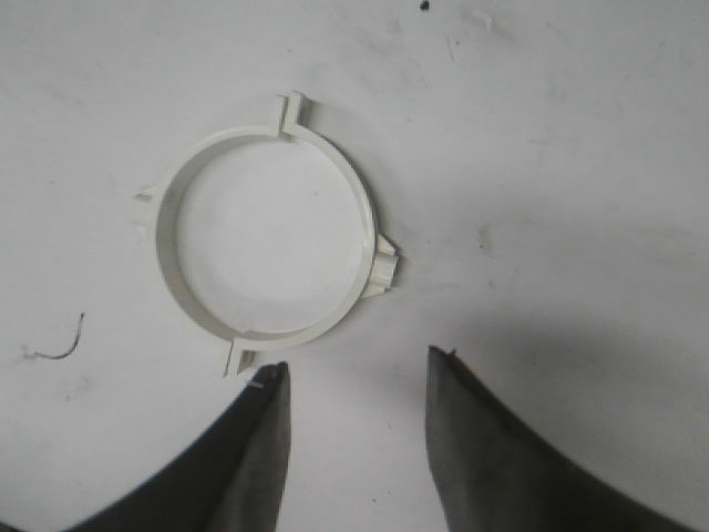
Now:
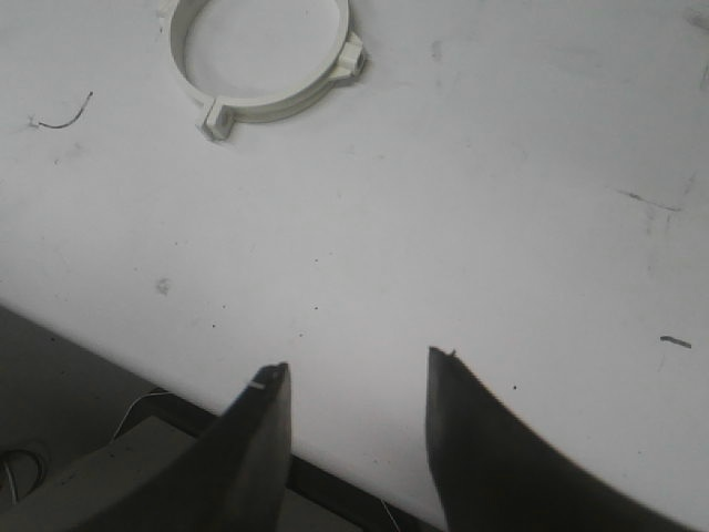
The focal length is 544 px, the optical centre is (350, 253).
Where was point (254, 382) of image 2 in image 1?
on the gripper
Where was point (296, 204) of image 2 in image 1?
[343, 441]
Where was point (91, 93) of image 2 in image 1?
[82, 315]
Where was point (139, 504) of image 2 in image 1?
on the gripper
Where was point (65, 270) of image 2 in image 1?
hidden
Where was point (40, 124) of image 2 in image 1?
[37, 355]
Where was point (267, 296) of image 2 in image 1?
out of view
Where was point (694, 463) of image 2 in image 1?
out of view
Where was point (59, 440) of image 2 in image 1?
hidden
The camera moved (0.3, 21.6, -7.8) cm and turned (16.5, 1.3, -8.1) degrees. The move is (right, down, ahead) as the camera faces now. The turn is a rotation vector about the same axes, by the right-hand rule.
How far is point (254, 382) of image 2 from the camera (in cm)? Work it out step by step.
Same point in image 1: it moves with the camera, so can't triangulate
Depth by eye ≈ 10.0 cm
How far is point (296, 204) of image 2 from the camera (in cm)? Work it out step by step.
Same point in image 1: (343, 441)
Lens distortion: small
With the camera's turn undone = (343, 441) rotated by (-16.5, -1.3, 8.1) degrees = (285, 637)
Disparity in y = 637 - 204 = 433 px
Pixels from centre = 637 - 253 = 384 px
Depth = (focal length · move down - pixels from centre · move ahead) / disparity = (544 · 21.6 - 384 · (-7.8)) / 433 = (11750.4 - (-2995.2)) / 433 = 14745.6 / 433 = 34.1 cm
